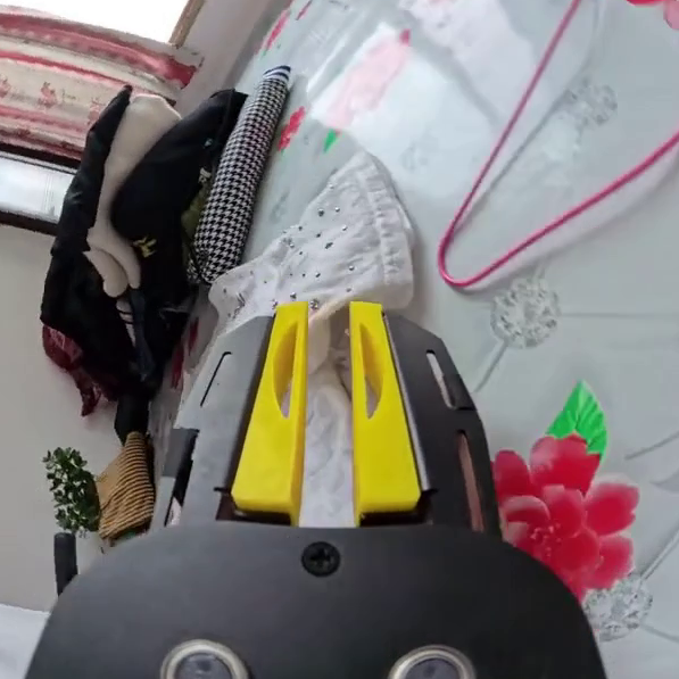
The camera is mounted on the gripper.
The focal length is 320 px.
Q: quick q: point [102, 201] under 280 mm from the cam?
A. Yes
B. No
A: B
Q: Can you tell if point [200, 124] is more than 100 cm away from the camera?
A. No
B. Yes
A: A
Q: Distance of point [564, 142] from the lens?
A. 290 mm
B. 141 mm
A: B
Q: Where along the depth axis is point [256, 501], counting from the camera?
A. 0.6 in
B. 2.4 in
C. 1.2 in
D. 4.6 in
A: B
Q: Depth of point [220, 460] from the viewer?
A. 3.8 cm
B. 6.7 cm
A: B
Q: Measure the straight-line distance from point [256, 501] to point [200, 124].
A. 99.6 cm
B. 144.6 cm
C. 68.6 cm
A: C
